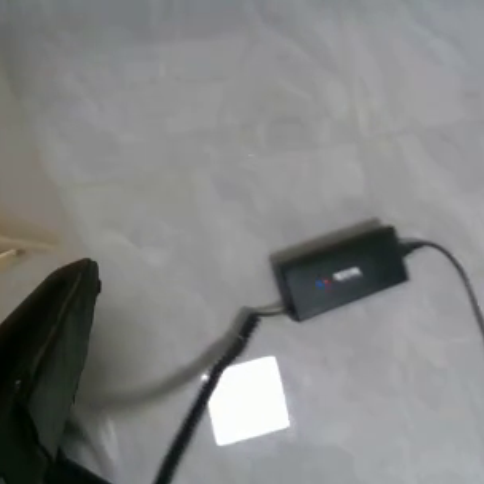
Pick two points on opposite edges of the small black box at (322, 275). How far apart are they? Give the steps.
Physical size: about 20.4 cm
Endpoints: (281, 290), (400, 250)
Size in pixels = sqrt((400 - 281)^2 + (290 - 250)^2) = 126 px
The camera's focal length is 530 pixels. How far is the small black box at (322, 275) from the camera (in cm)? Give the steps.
Distance = focal length * physical size / size in pixels = 530 * 20.4 / 126 = 85.8 cm
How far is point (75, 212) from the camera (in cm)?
78.0
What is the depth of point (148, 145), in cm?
80.0
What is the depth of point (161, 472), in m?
0.82
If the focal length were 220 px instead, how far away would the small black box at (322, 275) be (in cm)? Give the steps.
Distance = focal length * physical size / size in pixels = 220 * 20.4 / 126 = 35.6 cm
